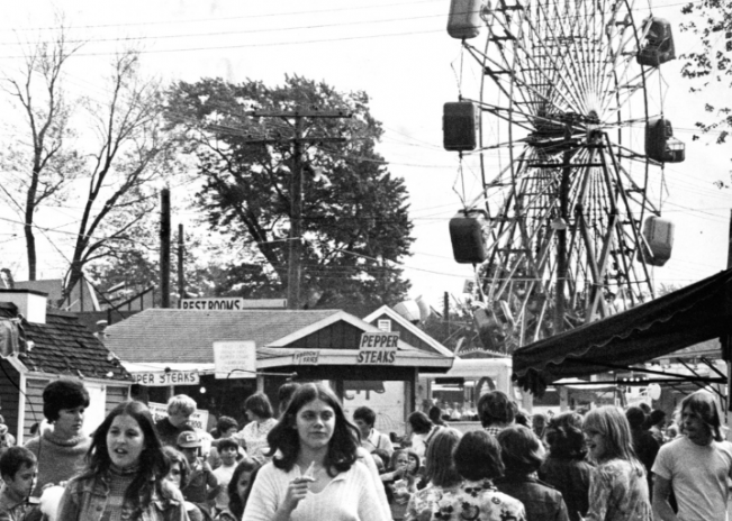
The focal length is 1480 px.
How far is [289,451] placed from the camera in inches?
228

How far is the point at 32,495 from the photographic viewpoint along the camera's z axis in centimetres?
754

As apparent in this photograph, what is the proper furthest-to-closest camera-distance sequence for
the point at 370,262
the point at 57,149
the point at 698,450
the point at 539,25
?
the point at 370,262 > the point at 57,149 > the point at 539,25 > the point at 698,450

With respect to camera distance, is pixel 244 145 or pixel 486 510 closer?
pixel 486 510

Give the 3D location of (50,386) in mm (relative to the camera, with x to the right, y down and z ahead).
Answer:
(-1589, 636, 7357)

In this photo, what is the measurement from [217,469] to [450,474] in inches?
170

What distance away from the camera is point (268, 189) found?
7197cm

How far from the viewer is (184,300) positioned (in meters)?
53.2

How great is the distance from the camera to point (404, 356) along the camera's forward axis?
1525 inches

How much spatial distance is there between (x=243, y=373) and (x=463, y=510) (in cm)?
2701

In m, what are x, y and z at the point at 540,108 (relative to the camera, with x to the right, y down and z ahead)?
(4.61, -4.04, 39.56)

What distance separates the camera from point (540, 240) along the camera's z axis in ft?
136

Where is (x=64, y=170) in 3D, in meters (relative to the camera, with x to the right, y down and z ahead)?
(-11.01, -3.31, 53.65)

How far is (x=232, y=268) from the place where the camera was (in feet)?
233

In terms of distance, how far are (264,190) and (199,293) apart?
19.8 ft

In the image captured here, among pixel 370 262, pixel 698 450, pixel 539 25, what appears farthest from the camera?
pixel 370 262

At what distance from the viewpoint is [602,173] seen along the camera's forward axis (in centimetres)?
4155

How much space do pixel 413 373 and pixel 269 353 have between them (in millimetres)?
3928

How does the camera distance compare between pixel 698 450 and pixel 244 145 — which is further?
pixel 244 145

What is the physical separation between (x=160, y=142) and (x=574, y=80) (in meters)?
21.3

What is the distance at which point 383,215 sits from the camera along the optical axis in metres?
70.8

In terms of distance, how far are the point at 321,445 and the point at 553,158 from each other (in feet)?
119

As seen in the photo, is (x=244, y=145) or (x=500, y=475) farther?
(x=244, y=145)
